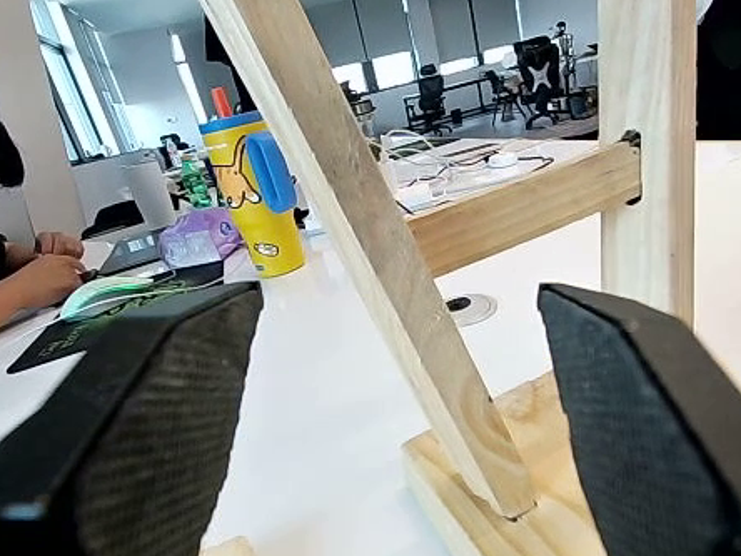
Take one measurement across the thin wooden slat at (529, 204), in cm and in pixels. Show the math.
Physical span ~ 2.3 cm
Endpoints: (520, 179), (540, 234)
Span in pixels = sqrt((540 - 520)**2 + (234 - 179)**2) = 59 px
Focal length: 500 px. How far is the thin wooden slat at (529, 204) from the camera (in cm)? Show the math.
Depth = focal length * physical span / span in pixels = 500 * 2.3 / 59 = 19.5 cm
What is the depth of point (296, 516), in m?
0.26
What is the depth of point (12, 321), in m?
0.77
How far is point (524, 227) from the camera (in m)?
0.20
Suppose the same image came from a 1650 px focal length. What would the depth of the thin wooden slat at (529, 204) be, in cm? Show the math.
Depth = focal length * physical span / span in pixels = 1650 * 2.3 / 59 = 64.3 cm
